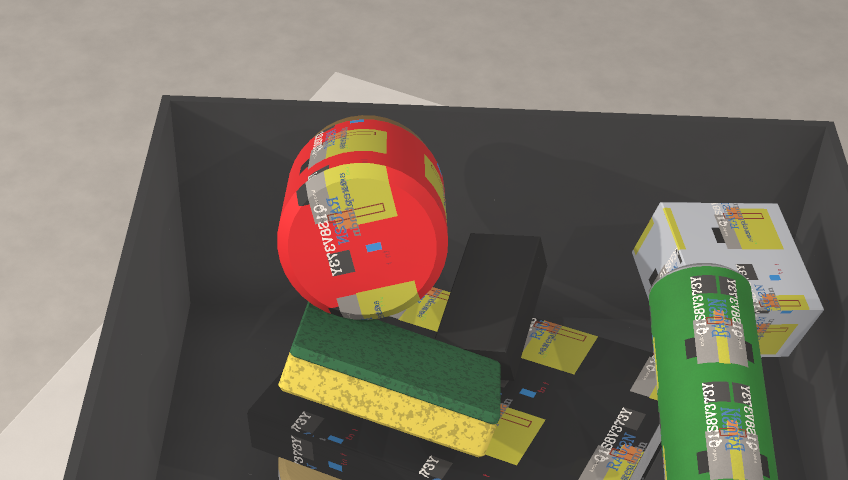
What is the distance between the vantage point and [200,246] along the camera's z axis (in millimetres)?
923

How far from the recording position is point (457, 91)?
8.093 feet

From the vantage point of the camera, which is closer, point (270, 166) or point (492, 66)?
point (270, 166)

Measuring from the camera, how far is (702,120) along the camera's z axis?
85.1 centimetres

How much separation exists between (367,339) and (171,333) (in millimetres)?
189

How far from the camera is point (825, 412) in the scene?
2.726 ft

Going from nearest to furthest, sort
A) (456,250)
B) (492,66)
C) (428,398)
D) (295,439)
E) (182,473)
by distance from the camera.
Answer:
1. (428,398)
2. (295,439)
3. (182,473)
4. (456,250)
5. (492,66)

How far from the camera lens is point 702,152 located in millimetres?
866

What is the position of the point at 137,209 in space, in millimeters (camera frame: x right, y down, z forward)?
(-154, -16, 772)

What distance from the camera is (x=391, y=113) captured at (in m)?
0.850

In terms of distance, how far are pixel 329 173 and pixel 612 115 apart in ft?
0.681

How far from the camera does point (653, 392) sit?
786mm

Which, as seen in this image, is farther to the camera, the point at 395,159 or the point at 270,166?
the point at 270,166

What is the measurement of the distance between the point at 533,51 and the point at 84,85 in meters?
0.788

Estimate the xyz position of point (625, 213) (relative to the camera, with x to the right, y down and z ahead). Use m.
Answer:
(0.126, -0.017, 0.899)

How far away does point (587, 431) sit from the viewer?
763 mm

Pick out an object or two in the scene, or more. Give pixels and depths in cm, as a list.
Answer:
- box [495,298]: 79.7 cm
- jar [364,219]: 73.1 cm

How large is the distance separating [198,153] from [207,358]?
137 millimetres
